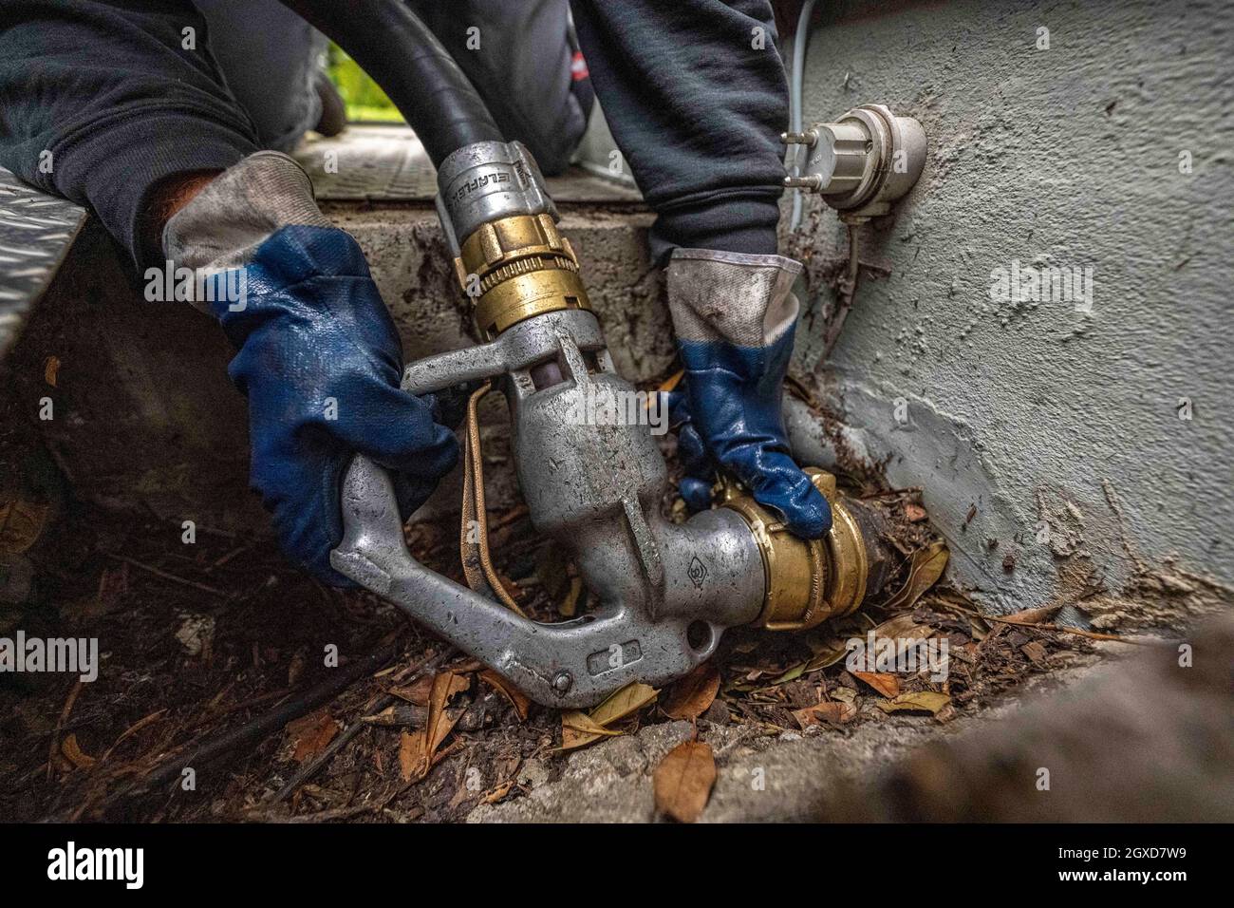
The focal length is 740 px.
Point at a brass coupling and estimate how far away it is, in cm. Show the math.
Position in the image: (806, 561)
Endpoints: (735, 485), (832, 616)
Size in pixels = sqrt((832 - 735)^2 + (616 - 485)^2) = 163 px
Actual size ≈ 10.3 cm
Depth = focal length * actual size / size in pixels = 740 * 10.3 / 163 = 46.8 cm
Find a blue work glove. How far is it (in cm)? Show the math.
Position in the image: (305, 352)
Endpoints: (234, 167), (349, 582)
Size in pixels = sqrt((349 - 234)^2 + (582 - 167)^2) = 431 px
Actual size ≈ 24.5 cm
Depth = focal length * actual size / size in pixels = 740 * 24.5 / 431 = 42.1 cm
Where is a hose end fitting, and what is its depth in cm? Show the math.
Position in the image: (506, 236)
Endpoints: (472, 144), (533, 312)
Size in pixels = sqrt((533 - 472)^2 + (312 - 144)^2) = 179 px
Actual size ≈ 11.4 cm
Depth = focal length * actual size / size in pixels = 740 * 11.4 / 179 = 47.1 cm
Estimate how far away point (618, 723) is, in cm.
44.4
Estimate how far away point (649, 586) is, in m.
0.44
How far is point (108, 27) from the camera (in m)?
0.46
